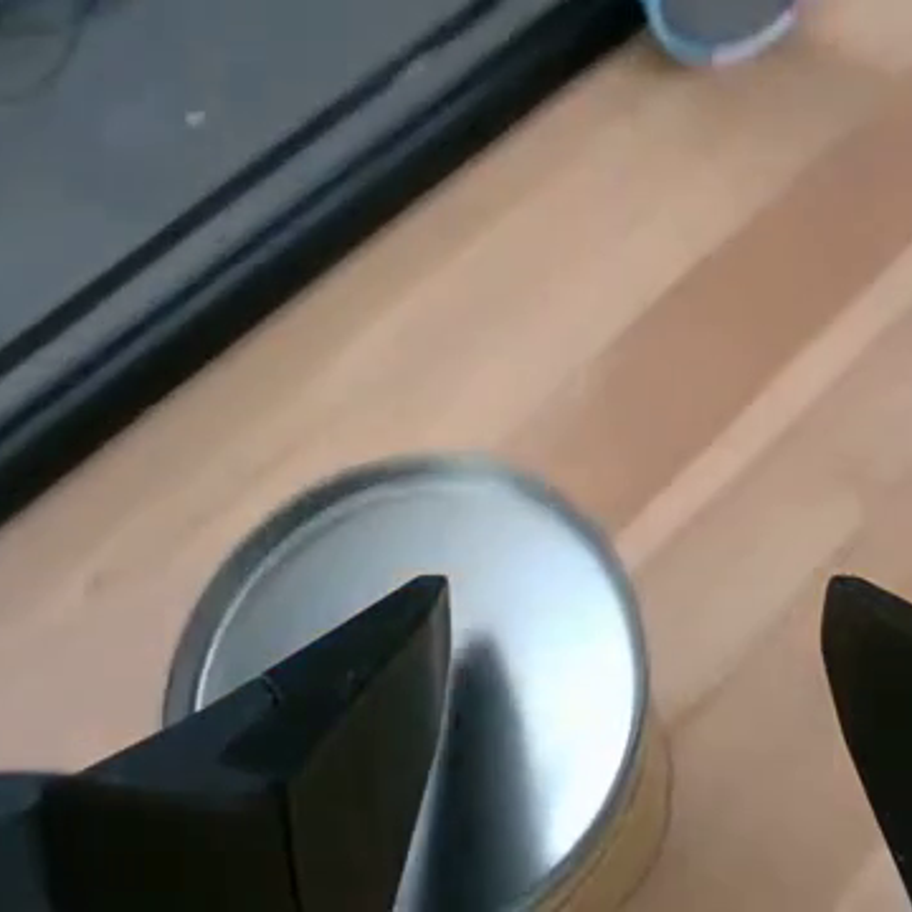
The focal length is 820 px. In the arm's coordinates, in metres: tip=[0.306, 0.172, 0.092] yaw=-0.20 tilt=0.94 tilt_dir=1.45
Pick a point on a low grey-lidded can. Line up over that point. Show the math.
Low grey-lidded can: at (540, 824)
Spot straight below the gripper: (633, 615)
Offset right in the image ≈ -0.013 m
Offset up in the image ≈ -0.025 m
Image right, in the arm's axes = (cos(yaw), sin(yaw)) = (cos(-0.20), sin(-0.20)) = (0.980, -0.199)
Image up, in the arm's axes = (-sin(yaw), cos(yaw)) = (0.199, 0.980)
Move = offset right * image right + offset up * image up = -0.013 * (0.980, -0.199) + (-0.025) * (0.199, 0.980) = (-0.018, -0.022) m
Target = tip + move = (0.306, 0.172) + (-0.018, -0.022) = (0.288, 0.150) m
Distance to move = sqrt((-0.018)^2 + (-0.022)^2) = 0.028 m
Already lined up (within 0.02 m)? 0.028 >= 0.02, so no
